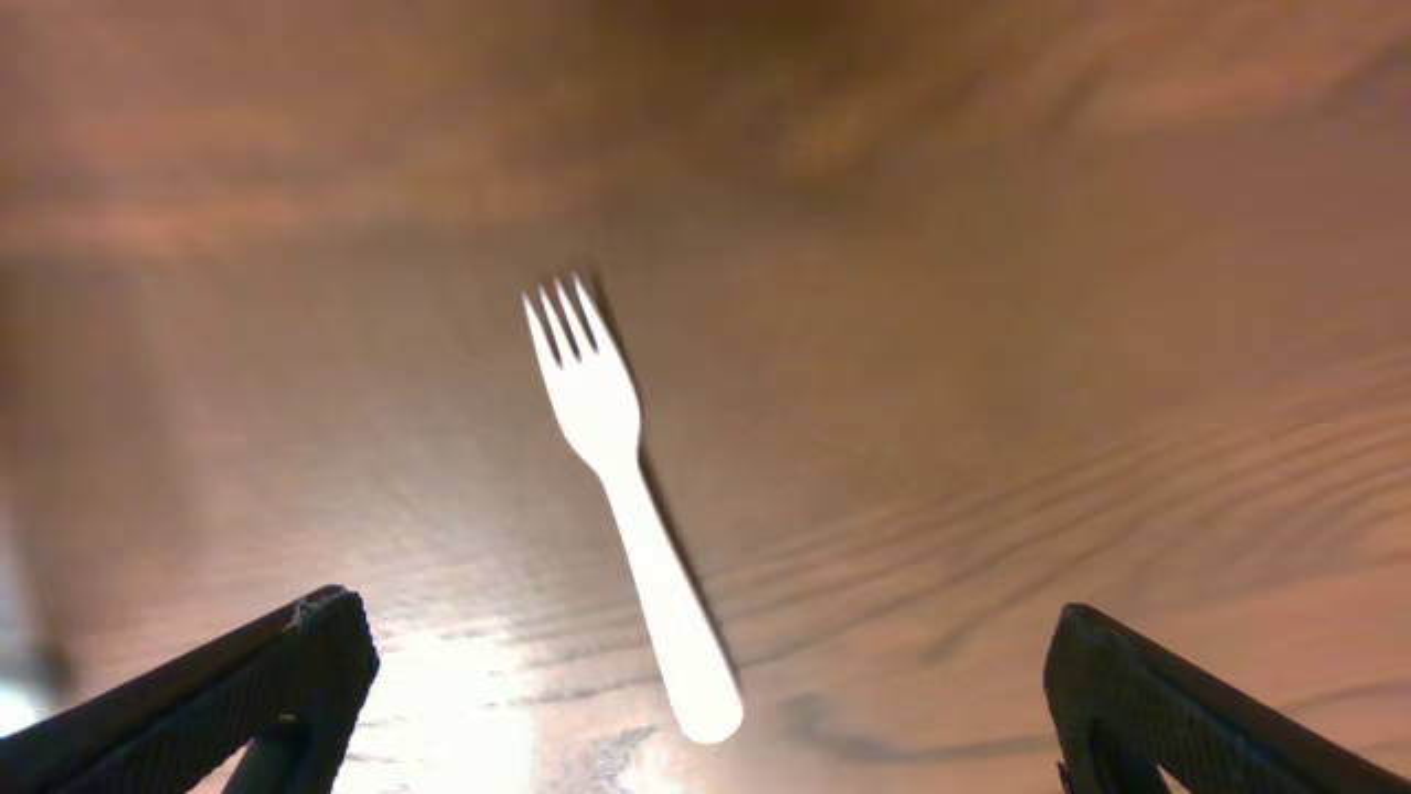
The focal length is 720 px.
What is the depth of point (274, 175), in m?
0.212
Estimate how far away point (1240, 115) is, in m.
0.246
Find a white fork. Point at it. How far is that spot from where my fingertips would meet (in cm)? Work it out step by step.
Where the fingertips would meet: pixel (697, 656), depth ≈ 9.5 cm
White fork: pixel (585, 373), depth ≈ 23.0 cm
Forward = object depth − fingertip depth = 23.0 − 9.5 = 13.5 cm
Right of the fingertips ≈ -3.6 cm
Down from the fingertips ≈ -4.1 cm
Distance = √(forward² + right² + down²) = √(13.5² + (-3.6)² + (-4.1)²) = 14.6 cm
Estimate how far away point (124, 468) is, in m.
0.218
